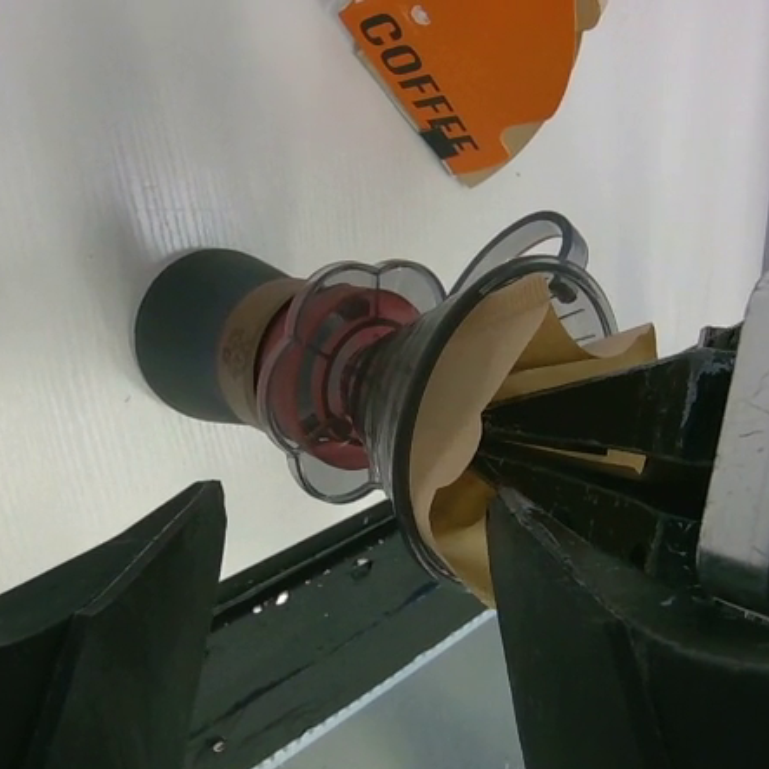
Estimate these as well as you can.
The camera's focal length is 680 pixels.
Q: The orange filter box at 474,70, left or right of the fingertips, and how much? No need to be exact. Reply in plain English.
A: Close to 0.06 metres to the right.
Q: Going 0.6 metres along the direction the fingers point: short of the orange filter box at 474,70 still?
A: No
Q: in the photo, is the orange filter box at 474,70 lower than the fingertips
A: No.
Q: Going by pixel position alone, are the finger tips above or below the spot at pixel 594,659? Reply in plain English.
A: The finger tips appear above the spot at pixel 594,659 in the image.
